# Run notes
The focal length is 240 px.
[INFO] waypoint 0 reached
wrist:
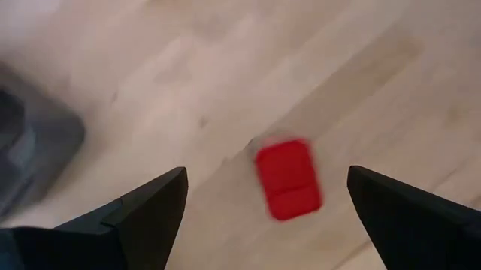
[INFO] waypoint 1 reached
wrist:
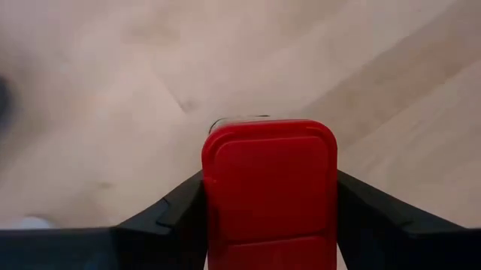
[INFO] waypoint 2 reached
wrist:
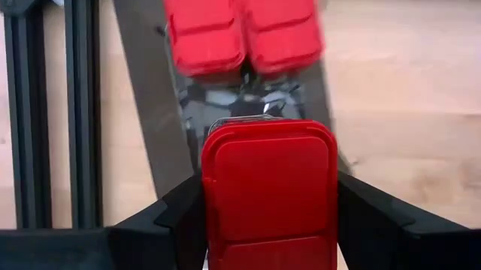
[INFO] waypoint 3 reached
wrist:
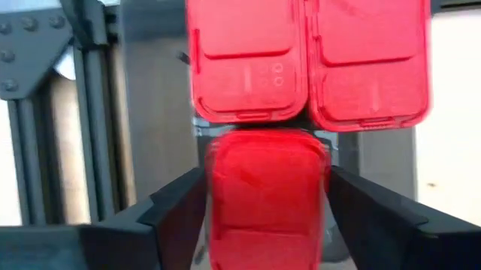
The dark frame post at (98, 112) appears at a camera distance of seven inches.
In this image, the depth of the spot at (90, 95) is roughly seven inches.
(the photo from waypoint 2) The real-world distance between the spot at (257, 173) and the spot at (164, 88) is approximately seven inches.
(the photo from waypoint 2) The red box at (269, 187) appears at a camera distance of three inches.
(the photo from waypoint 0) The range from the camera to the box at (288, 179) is eight inches.
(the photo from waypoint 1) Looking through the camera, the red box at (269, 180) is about three inches away.
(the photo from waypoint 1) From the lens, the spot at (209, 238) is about three inches away.
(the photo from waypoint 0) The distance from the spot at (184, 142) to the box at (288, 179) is five inches.
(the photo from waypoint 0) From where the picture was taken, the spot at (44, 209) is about eleven inches away.
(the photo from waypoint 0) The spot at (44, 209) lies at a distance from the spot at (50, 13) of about eight inches.
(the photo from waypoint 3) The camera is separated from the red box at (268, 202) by four inches.
